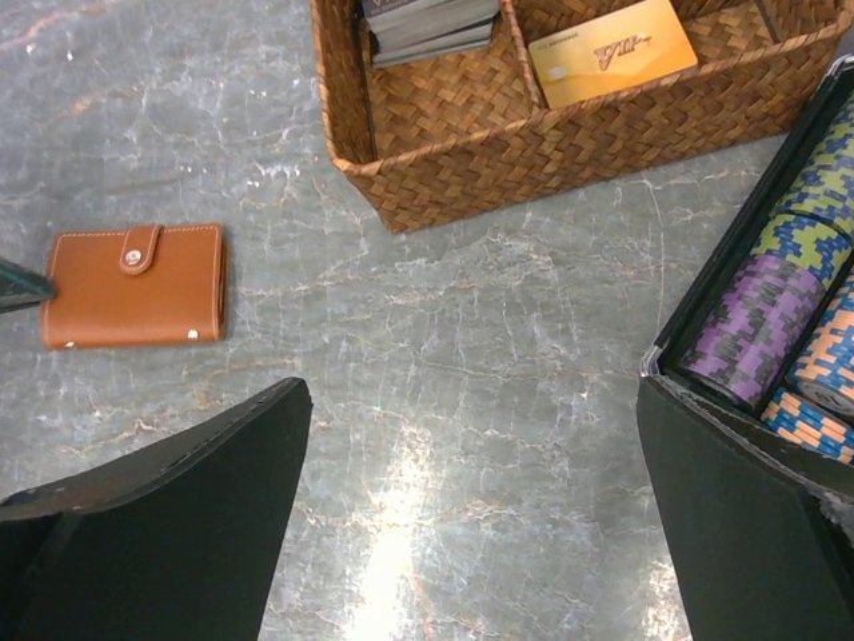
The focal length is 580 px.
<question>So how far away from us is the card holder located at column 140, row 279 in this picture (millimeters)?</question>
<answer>361</answer>
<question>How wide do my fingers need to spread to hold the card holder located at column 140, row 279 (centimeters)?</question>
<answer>10.4</answer>
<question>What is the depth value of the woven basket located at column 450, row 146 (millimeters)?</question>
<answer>284</answer>
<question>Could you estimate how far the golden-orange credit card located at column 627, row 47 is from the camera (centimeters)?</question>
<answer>33.1</answer>
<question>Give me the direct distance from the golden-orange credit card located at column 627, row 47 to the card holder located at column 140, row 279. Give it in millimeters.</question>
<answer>328</answer>
